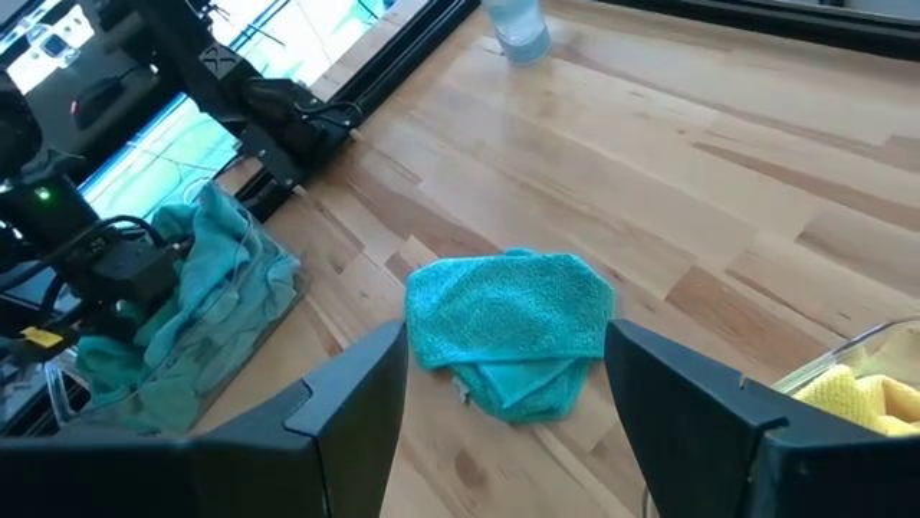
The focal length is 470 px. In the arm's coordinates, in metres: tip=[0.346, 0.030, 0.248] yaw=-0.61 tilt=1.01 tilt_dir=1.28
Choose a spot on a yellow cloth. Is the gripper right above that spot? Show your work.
Yellow cloth: pixel (873, 400)
Going straight down, the gripper lands at: (661, 480)
Offset right in the image ≈ 0.098 m
Offset up in the image ≈ 0.010 m
Image right, in the arm's axes = (cos(yaw), sin(yaw)) = (cos(-0.61), sin(-0.61)) = (0.820, -0.573)
Image up, in the arm's axes = (-sin(yaw), cos(yaw)) = (0.573, 0.820)
Move = offset right × image right + offset up × image up = 0.098 × (0.820, -0.573) + 0.010 × (0.573, 0.820) = (0.086, -0.048) m
New position = tip + move = (0.346, 0.030) + (0.086, -0.048) = (0.432, -0.018) m
Length of the move = √(0.086² + (-0.048)²) = 0.098 m
Lined up (within 0.02 m)? 0.098 ≥ 0.02, so no
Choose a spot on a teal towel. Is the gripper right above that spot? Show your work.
Teal towel: pixel (509, 311)
Going straight down, the gripper lands at: (661, 480)
Offset right in the image ≈ -0.088 m
Offset up in the image ≈ 0.128 m
Image right, in the arm's axes = (cos(yaw), sin(yaw)) = (cos(-0.61), sin(-0.61)) = (0.820, -0.573)
Image up, in the arm's axes = (-sin(yaw), cos(yaw)) = (0.573, 0.820)
Move = offset right × image right + offset up × image up = -0.088 × (0.820, -0.573) + 0.128 × (0.573, 0.820) = (0.001, 0.155) m
New position = tip + move = (0.346, 0.030) + (0.001, 0.155) = (0.347, 0.185) m
Length of the move = √(0.001² + 0.155²) = 0.155 m
Lined up (within 0.02 m)? 0.155 ≥ 0.02, so no
